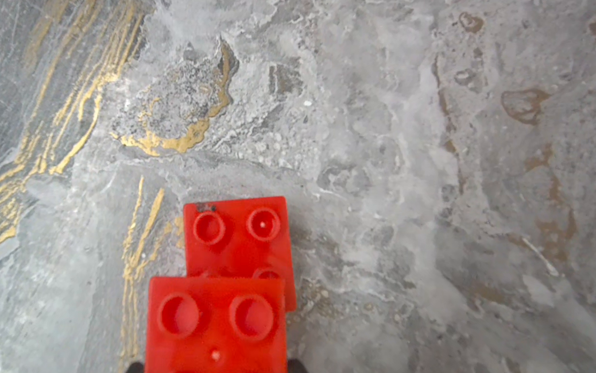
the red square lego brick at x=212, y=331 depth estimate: 8.4 centimetres.
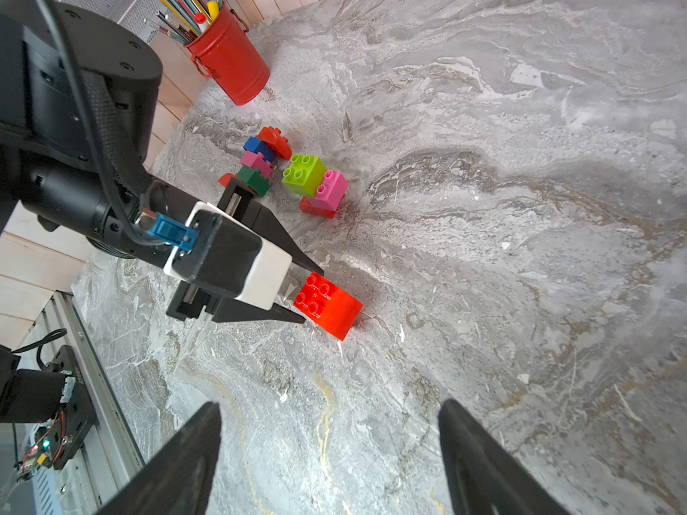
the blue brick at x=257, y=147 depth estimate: 39.2 centimetres.
